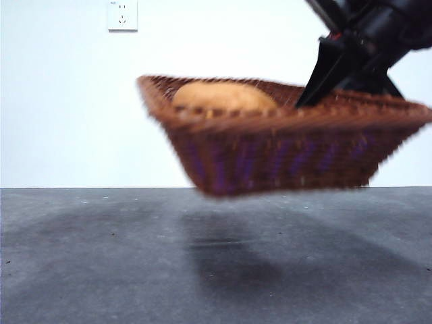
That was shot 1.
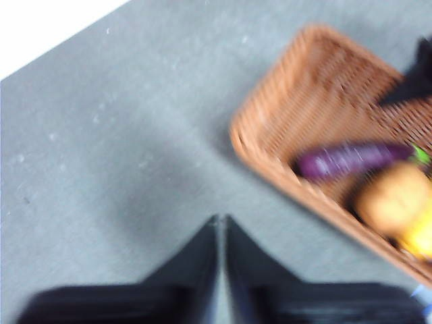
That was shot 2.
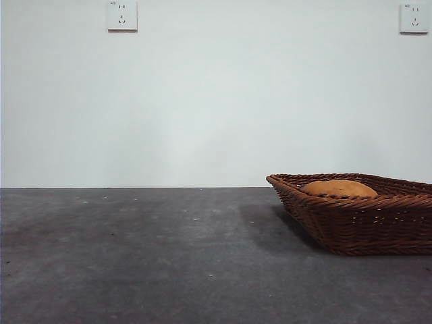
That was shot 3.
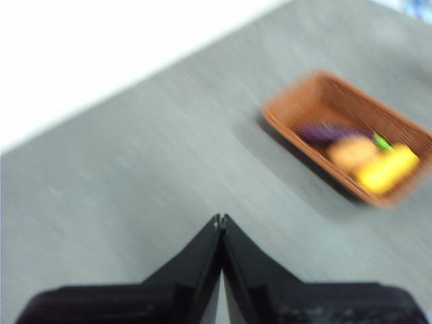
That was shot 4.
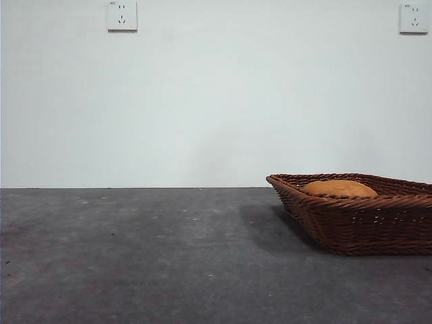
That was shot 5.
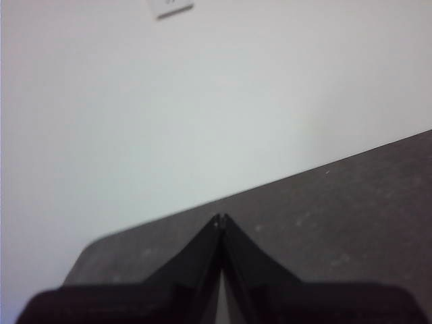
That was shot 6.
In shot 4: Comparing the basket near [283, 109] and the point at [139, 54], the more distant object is the point at [139, 54].
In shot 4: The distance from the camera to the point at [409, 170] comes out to 0.540 metres.
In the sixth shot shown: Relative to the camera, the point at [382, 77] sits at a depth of 0.775 metres.
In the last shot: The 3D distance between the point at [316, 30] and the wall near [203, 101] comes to 0.314 metres.
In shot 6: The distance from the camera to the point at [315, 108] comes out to 0.781 metres.
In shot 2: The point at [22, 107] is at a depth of 0.598 metres.
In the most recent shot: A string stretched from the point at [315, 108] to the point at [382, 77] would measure 0.182 metres.
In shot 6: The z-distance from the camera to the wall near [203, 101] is 0.748 metres.
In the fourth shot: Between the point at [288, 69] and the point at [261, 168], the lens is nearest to the point at [261, 168].
